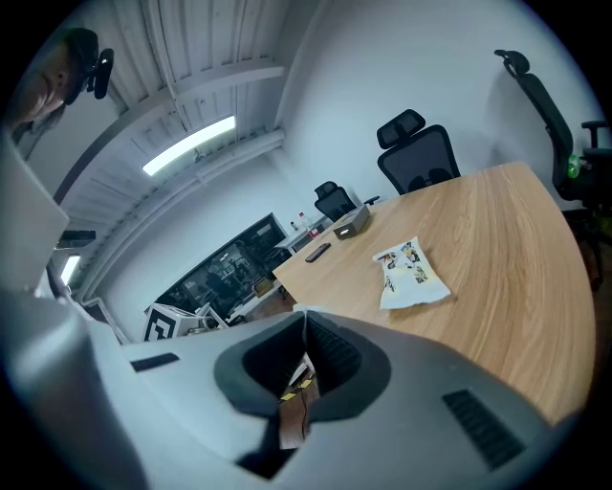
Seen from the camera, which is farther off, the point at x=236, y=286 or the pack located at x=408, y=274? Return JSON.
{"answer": "point at x=236, y=286"}
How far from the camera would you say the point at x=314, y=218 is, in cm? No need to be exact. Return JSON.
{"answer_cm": 284}
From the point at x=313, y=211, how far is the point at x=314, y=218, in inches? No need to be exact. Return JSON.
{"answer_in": 15}
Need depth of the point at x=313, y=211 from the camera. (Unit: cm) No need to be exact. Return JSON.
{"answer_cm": 315}
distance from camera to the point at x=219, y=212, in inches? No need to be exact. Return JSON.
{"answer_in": 101}
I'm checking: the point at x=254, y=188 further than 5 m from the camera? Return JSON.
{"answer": false}
